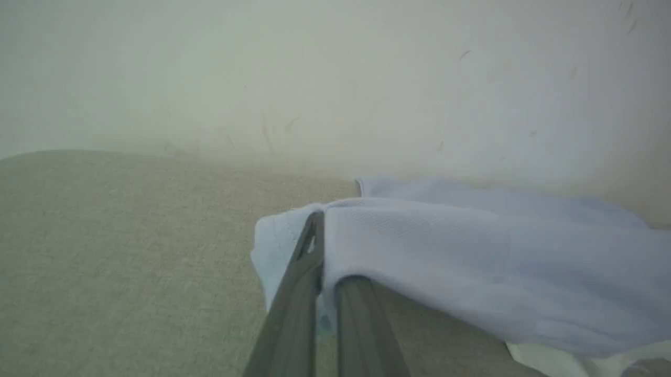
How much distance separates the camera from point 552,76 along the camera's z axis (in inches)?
12.08

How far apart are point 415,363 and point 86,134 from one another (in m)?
0.583

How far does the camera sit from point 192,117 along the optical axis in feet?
1.291

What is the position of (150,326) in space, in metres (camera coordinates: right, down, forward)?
(-0.112, 0.088, 0.154)

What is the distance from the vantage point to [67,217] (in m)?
0.208

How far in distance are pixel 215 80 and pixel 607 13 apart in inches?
18.50

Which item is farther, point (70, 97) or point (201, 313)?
point (70, 97)

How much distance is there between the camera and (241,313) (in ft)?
0.552

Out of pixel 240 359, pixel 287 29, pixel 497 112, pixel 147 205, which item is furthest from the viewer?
pixel 497 112

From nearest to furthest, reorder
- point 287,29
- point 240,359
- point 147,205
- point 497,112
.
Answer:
point 240,359 → point 147,205 → point 287,29 → point 497,112

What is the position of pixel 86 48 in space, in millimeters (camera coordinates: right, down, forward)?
(-331, -181, 330)

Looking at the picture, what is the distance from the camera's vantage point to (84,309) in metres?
0.155

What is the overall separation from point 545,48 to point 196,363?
438mm

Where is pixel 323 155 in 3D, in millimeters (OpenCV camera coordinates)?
(-16, -43, 421)

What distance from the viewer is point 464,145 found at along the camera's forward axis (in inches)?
15.14

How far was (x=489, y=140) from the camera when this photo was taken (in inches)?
14.76

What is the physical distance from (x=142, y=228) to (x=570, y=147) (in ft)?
1.775

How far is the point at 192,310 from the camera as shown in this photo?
0.166 meters

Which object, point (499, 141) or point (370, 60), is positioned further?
point (499, 141)

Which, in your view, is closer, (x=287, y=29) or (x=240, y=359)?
(x=240, y=359)

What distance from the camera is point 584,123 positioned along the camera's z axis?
0.343 metres

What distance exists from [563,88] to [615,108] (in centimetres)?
8.8
